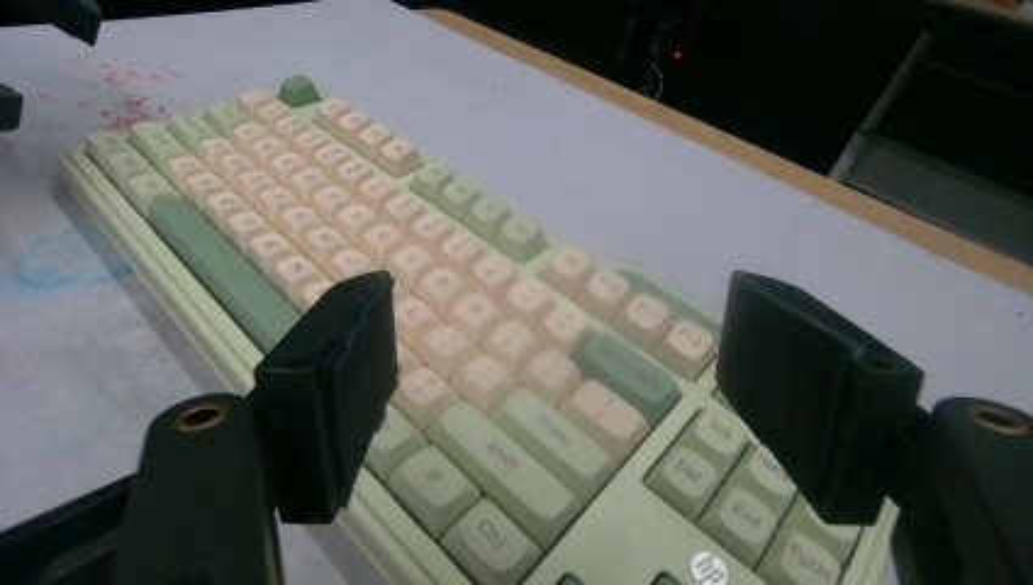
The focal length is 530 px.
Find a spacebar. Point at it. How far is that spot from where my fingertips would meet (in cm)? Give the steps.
Where the fingertips would meet: pixel (557, 323), depth ≈ 11.2 cm
Spacebar: pixel (252, 301), depth ≈ 19.2 cm
Forward = object depth - fingertip depth = 19.2 - 11.2 = 8.0 cm
Right of the fingertips ≈ -10.5 cm
Down from the fingertips ≈ -0.3 cm
Straight-line distance = √(forward² + right² + down²) = √(8.0² + (-10.5)² + (-0.3)²) = 13.2 cm
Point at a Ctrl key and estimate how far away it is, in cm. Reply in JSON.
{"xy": [488, 547], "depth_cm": 14.0}
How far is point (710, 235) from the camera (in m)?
0.33
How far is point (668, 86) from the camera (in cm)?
185.3
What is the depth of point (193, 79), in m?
0.38
